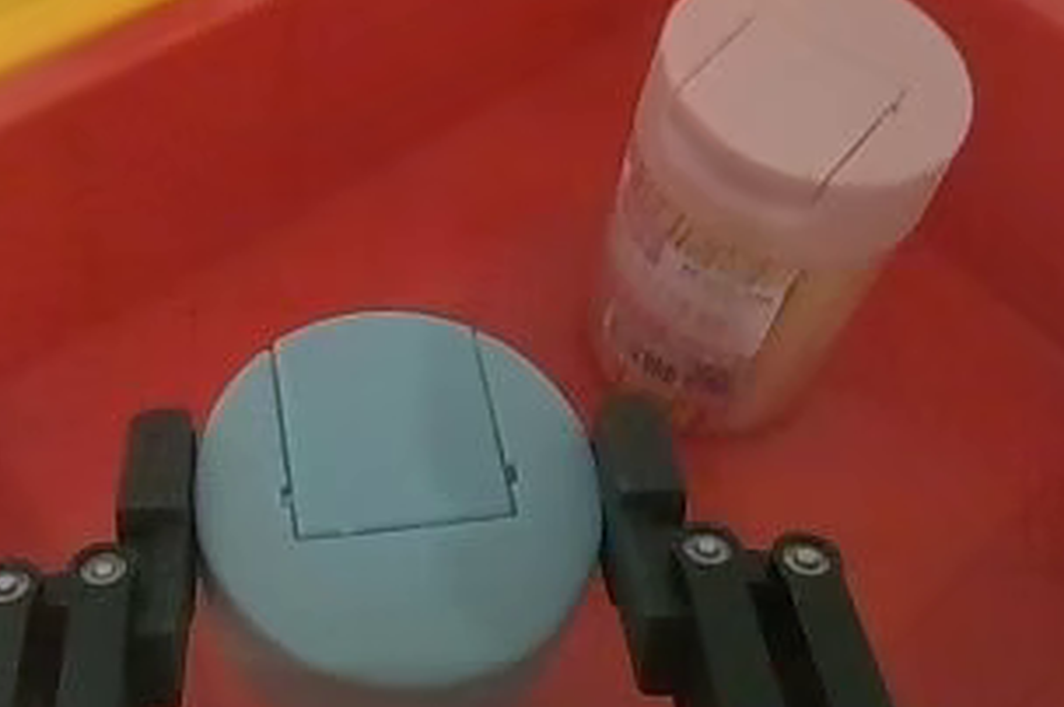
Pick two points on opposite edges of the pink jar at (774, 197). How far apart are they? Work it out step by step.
Physical size: about 4.6 cm
Edges: (636, 114), (885, 263)
Apparent size = sqrt((885 - 636)^2 + (263 - 114)^2) = 290 px
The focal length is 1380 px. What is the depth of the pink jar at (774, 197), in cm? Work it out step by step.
Depth = focal length * physical size / apparent size = 1380 * 4.6 / 290 = 21.9 cm
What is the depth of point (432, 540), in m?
0.166
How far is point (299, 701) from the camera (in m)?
0.167
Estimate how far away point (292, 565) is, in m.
0.165
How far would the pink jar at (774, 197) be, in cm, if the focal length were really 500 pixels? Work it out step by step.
Depth = focal length * physical size / apparent size = 500 * 4.6 / 290 = 7.9 cm
